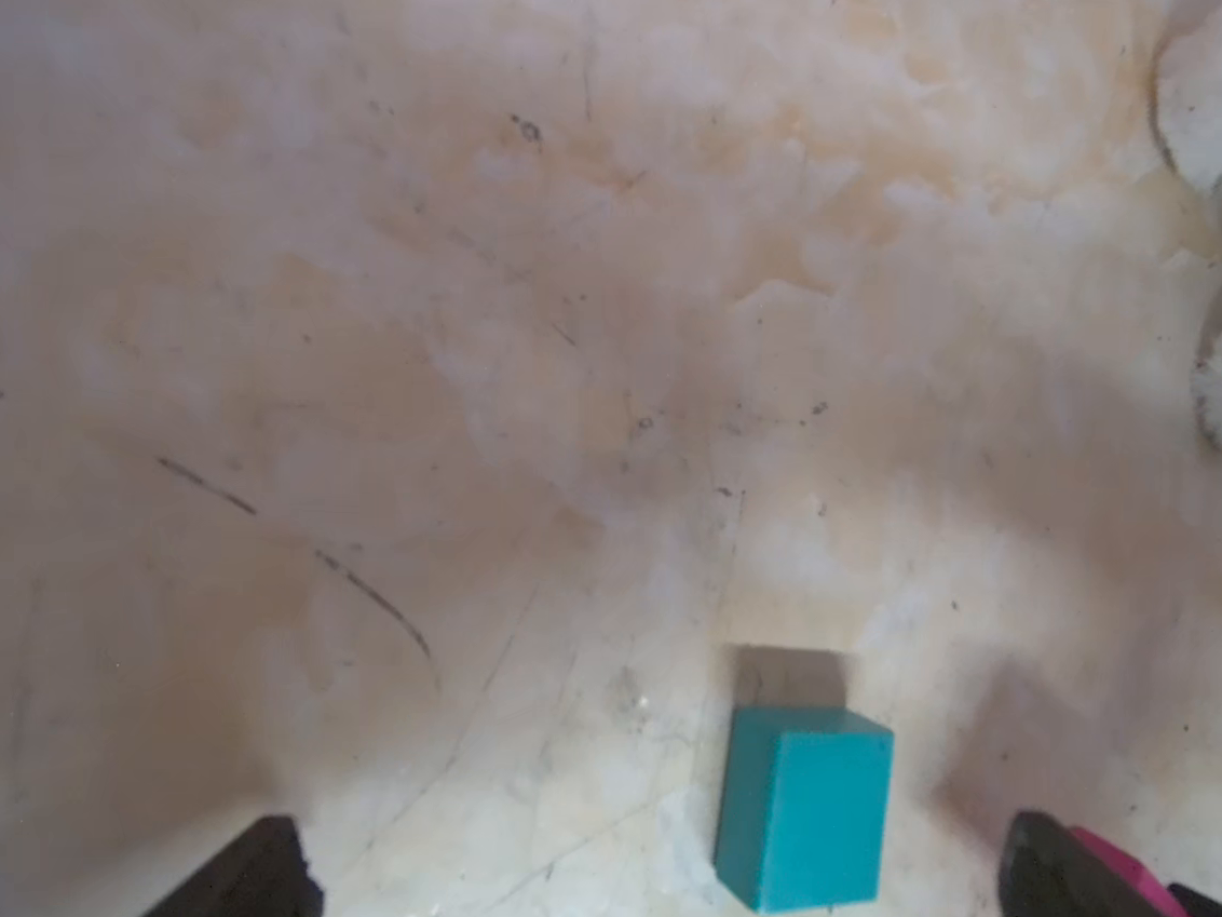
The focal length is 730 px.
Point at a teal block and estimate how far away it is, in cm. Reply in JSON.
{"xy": [804, 812], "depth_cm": 13.2}
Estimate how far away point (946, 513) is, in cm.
16.7
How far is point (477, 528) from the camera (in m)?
0.120
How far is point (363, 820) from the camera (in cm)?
11.1
